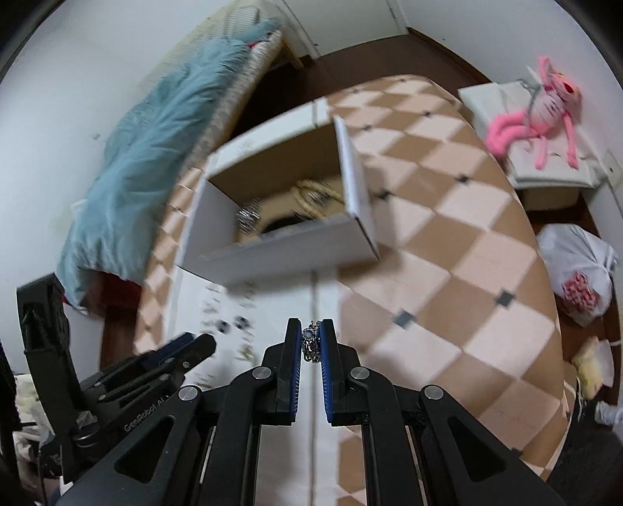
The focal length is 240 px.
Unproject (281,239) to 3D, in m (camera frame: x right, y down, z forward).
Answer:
(-0.020, -0.018, 0.168)

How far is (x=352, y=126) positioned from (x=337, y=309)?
0.24 m

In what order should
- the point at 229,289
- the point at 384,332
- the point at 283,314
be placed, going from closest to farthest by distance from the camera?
the point at 384,332, the point at 283,314, the point at 229,289

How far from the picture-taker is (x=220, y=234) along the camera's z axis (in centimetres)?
27.5

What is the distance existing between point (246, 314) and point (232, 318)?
0.066ft

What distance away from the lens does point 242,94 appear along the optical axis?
29.78 inches

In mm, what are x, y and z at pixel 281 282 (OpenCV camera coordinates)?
(-28, 18, 237)

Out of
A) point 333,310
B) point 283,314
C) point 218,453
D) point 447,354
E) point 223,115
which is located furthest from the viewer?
point 223,115

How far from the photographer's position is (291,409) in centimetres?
6.2

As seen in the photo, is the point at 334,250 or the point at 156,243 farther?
the point at 156,243

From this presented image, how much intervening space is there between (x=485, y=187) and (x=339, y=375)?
213mm

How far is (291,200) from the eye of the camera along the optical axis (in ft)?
0.90

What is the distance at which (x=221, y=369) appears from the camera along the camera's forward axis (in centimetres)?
23.0

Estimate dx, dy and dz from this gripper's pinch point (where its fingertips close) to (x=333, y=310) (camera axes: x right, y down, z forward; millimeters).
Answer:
(19, 2, 72)

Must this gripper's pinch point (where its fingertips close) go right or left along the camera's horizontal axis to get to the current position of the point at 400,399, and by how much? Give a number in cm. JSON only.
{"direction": "right", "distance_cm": 2.7}

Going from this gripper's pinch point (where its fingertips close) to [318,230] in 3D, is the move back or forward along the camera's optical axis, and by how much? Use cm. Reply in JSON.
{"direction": "forward", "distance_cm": 2.9}

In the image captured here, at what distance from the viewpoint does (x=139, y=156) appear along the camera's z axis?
1.358 feet

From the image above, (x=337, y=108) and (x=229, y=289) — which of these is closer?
(x=229, y=289)

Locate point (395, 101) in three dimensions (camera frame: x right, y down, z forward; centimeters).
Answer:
(12.2, -23.4, 27.0)

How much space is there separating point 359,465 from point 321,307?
0.468 feet

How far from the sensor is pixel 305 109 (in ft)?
1.18

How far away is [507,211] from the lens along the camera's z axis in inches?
6.03

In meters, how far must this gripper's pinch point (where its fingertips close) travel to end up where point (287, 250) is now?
0.07

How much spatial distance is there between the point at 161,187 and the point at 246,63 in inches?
34.54

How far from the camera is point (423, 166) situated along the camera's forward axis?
0.21 metres

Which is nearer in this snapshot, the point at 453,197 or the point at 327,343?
the point at 327,343

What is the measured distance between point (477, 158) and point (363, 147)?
0.14m
